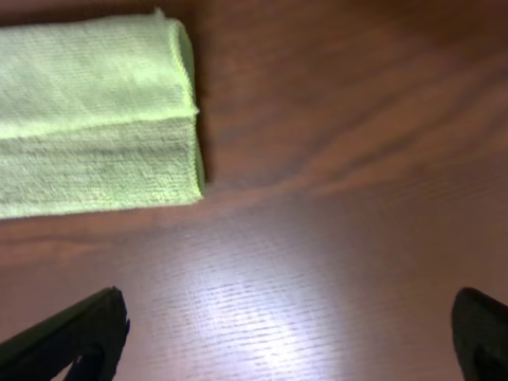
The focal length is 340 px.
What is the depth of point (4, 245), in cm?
24.5
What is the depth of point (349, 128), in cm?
20.8
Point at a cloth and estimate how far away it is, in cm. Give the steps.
Pixel: (73, 110)
Edges: (61, 25), (76, 211)
Apparent span = √((76 − 61)² + (211 − 25)²) = 187 px
Actual span ≈ 11.2 cm
Distance from the camera = focal length × actual span ÷ apparent span = 340 × 11.2 ÷ 187 = 20.4 cm
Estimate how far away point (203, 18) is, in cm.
20.3
